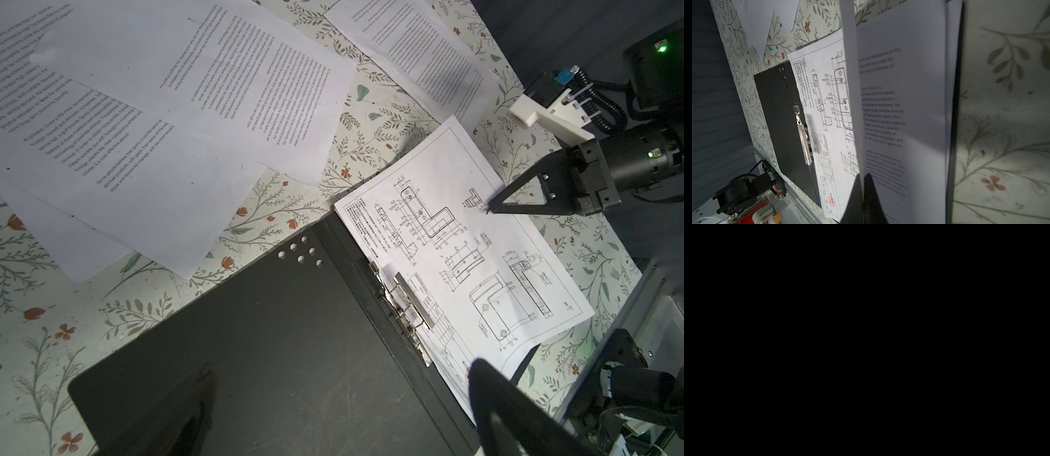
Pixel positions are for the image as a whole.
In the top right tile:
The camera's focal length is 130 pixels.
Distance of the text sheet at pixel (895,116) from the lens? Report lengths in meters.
0.122 m or so.
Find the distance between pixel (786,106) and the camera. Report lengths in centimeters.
The depth is 27.2 cm.
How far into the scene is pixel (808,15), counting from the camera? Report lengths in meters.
Looks like 0.167 m.
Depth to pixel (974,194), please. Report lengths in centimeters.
That's 9.9 cm.
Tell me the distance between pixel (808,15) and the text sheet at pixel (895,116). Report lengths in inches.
About 6.6 in, straight-line.
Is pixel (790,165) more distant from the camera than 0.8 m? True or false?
false
